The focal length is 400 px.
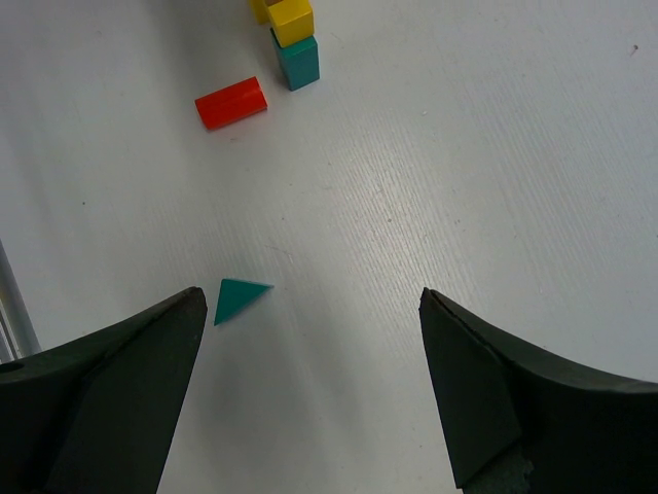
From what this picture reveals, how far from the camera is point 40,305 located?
316mm

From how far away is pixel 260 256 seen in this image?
0.316 metres

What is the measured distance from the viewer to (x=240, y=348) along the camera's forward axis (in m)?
0.313

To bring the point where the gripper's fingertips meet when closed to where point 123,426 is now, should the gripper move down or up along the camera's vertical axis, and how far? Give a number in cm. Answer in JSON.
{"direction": "down", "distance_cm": 2.3}

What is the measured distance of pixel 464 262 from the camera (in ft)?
1.032

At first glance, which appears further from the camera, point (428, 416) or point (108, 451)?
point (428, 416)

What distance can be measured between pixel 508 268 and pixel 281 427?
216 millimetres

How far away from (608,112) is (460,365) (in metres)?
0.317

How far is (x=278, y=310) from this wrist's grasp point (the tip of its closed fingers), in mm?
171

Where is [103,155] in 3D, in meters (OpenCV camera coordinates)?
(-0.181, -0.078, 0.320)

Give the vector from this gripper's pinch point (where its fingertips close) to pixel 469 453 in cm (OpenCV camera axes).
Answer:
(4.1, 3.3, -5.0)

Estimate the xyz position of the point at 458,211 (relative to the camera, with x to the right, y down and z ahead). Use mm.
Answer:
(101, -33, 316)

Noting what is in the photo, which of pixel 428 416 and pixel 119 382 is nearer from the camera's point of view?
pixel 119 382

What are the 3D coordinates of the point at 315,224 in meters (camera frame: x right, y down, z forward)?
(-0.011, -0.022, 0.317)

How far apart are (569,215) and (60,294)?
40.8 centimetres

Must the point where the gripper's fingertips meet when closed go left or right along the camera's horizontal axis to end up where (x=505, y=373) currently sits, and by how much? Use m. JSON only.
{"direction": "right", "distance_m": 0.041}

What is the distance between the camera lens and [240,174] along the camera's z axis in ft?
1.046

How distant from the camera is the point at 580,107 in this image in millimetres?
319

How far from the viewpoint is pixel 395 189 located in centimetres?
31.7

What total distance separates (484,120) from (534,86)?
49mm

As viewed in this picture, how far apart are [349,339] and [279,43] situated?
21.9cm

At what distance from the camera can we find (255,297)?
29.2 centimetres

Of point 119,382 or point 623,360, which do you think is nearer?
point 119,382

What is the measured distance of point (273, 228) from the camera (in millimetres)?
317

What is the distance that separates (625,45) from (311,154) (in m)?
0.268
